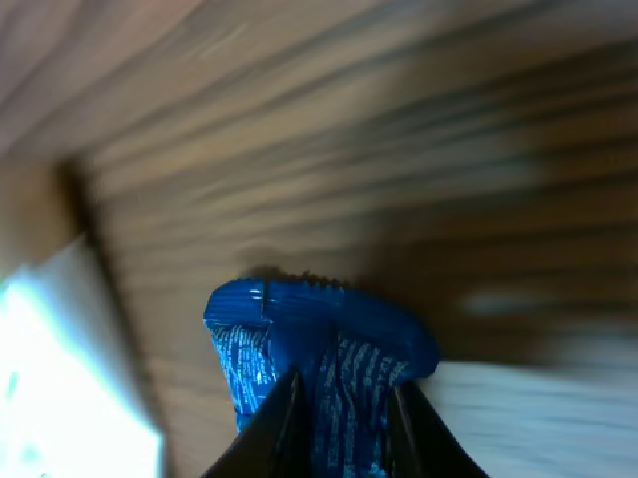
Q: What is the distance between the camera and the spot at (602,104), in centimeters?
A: 7.1
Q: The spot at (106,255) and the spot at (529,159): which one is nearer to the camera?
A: spot at (529,159)
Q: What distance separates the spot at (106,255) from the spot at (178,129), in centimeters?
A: 6.0
